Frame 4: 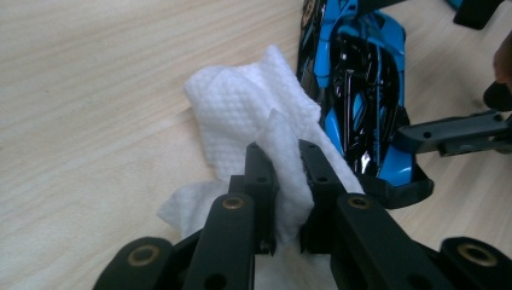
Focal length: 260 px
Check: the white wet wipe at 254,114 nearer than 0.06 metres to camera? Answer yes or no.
No
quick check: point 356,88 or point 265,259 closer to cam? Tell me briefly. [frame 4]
Point 265,259, I think.
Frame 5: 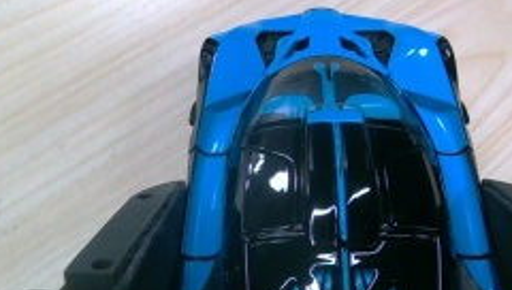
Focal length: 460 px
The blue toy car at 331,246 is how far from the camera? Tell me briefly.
Its depth is about 0.074 metres.
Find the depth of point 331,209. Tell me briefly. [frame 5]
The depth is 0.076 metres.
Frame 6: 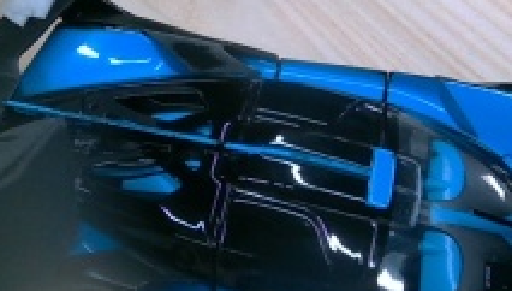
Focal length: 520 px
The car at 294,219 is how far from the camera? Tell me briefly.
Roughly 0.089 metres from the viewpoint.
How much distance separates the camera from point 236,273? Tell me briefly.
0.090 metres or so.
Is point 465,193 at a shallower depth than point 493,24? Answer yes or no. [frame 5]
Yes
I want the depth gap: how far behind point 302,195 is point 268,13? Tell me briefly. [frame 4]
0.102 metres.
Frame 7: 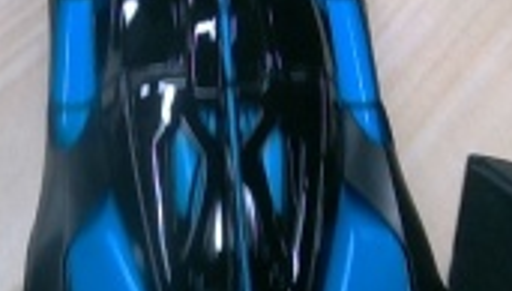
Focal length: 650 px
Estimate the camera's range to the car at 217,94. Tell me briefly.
Looks like 0.111 metres.
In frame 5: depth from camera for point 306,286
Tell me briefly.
Its depth is about 0.072 metres.
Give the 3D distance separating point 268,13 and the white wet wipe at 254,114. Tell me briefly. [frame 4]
The distance is about 0.109 metres.
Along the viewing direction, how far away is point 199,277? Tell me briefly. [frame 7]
0.098 metres or so.
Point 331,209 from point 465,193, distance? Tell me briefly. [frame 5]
They're about 0.030 metres apart.
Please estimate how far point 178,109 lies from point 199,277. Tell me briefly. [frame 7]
I'd say 0.028 metres.
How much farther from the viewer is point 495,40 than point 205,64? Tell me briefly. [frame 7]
by 0.056 metres
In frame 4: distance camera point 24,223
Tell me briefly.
About 0.101 metres.
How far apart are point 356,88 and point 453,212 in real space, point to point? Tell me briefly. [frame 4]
My estimate is 0.113 metres.
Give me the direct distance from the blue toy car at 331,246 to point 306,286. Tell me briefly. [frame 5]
That's roughly 0.008 metres.
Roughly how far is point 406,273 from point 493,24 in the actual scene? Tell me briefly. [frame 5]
That's roughly 0.149 metres.
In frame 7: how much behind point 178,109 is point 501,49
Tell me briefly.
Estimated 0.059 metres.
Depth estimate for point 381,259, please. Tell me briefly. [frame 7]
I'd say 0.098 metres.
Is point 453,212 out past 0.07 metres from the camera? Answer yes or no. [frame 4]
Yes
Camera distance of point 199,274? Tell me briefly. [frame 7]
Somewhere near 0.098 metres.
